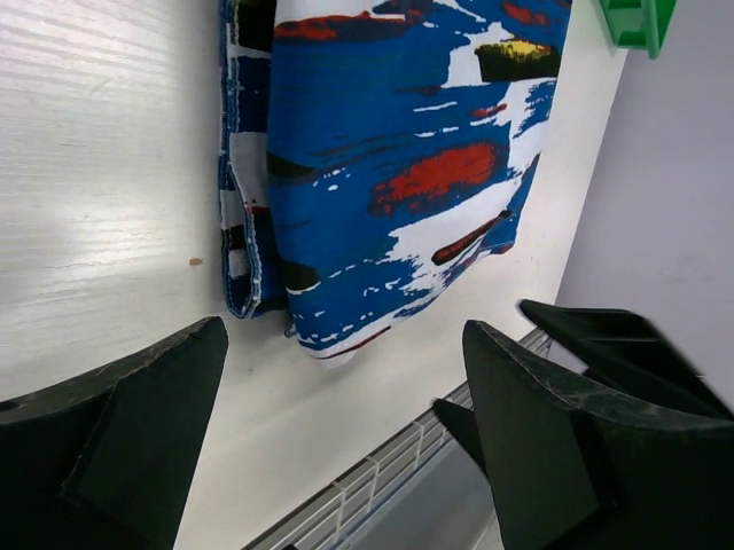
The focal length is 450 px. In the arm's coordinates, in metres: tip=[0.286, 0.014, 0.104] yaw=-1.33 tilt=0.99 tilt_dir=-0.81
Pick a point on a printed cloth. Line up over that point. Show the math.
Printed cloth: pixel (383, 123)
Going straight down, the gripper lands at: (182, 262)
Error right in the image ≈ 0.085 m
Error up in the image ≈ 0.053 m
Image right, in the arm's axes = (cos(yaw), sin(yaw)) = (cos(-1.33), sin(-1.33)) = (0.238, -0.971)
Image up, in the arm's axes = (-sin(yaw), cos(yaw)) = (0.971, 0.238)
Move = error right × image right + error up × image up = 0.085 × (0.238, -0.971) + 0.053 × (0.971, 0.238) = (0.072, -0.070) m
Target = tip + move = (0.286, 0.014) + (0.072, -0.070) = (0.358, -0.056) m
Length of the move = √(0.072² + (-0.070)²) = 0.100 m
Lined up before moving (within 0.02 m)? 0.100 ≥ 0.02, so no
